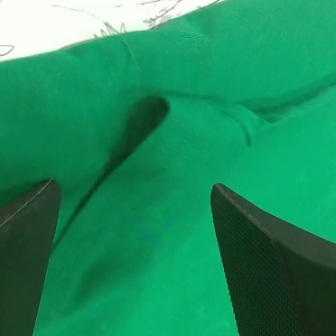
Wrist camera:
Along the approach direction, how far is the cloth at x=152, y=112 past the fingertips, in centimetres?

About 4.4 centimetres.

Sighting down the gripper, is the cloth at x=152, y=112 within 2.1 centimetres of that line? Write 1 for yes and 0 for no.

1

